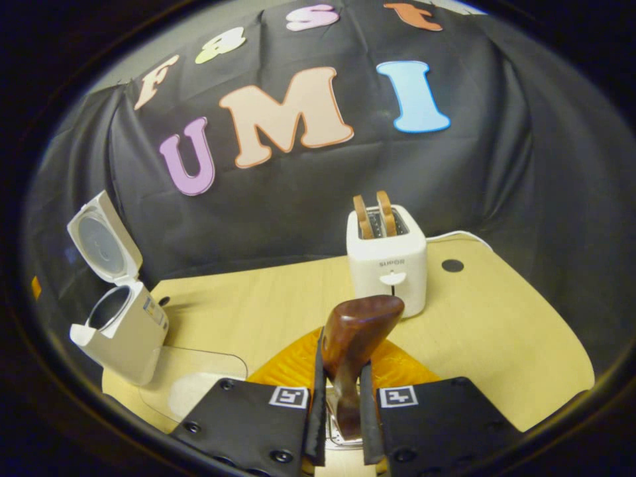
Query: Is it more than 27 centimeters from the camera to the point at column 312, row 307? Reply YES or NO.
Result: YES
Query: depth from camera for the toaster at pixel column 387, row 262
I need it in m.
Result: Estimated at 0.279 meters.
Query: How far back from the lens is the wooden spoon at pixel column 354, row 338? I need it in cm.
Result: It's 7.7 centimeters away.
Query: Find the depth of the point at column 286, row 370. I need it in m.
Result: Its depth is about 0.085 meters.
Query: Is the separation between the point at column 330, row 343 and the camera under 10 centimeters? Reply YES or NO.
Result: YES
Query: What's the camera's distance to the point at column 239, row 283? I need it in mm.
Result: About 579 millimeters.
